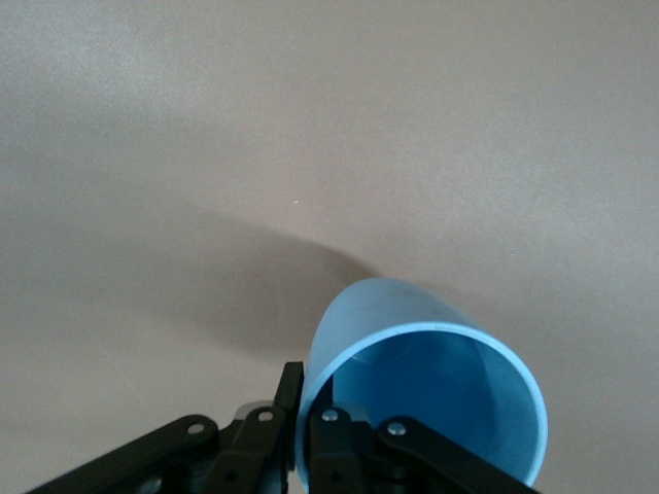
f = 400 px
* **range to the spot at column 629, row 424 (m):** 0.255
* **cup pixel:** column 422, row 391
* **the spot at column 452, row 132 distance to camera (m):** 0.218
